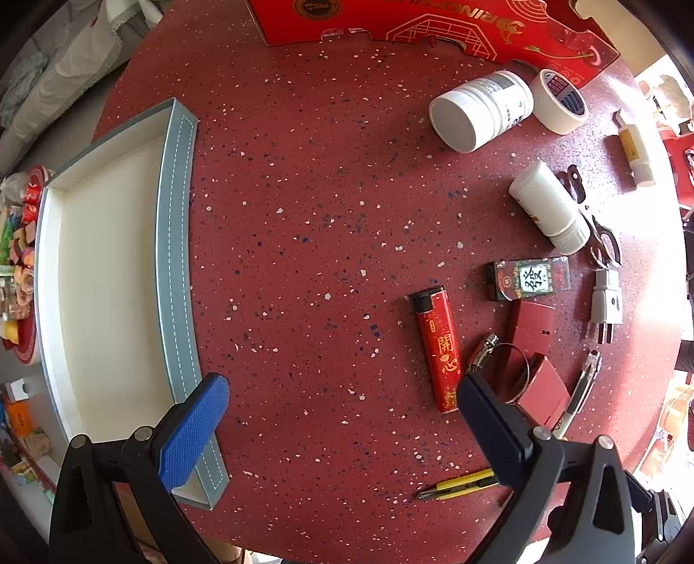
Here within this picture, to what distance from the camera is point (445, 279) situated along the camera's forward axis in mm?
191

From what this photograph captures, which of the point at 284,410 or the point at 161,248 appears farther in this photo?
the point at 284,410

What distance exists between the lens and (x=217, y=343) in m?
0.20

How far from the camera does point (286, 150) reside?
0.664 ft

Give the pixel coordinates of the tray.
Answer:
[106, 270]

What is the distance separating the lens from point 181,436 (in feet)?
0.21

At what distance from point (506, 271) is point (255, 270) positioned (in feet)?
0.62

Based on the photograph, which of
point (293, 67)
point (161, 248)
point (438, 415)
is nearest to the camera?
point (161, 248)

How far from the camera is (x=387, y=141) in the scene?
0.20 meters

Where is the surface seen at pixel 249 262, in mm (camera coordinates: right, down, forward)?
(-74, -16, 198)

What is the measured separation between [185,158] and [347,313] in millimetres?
194

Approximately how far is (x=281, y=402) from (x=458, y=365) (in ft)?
0.45

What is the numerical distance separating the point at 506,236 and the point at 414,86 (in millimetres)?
161

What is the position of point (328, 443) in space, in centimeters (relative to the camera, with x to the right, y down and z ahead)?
(-1.4, 12.7, 18.7)

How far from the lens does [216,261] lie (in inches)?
7.84

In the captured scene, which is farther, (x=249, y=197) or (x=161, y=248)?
(x=249, y=197)

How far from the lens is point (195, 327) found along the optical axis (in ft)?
0.64

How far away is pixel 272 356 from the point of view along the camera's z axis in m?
0.19
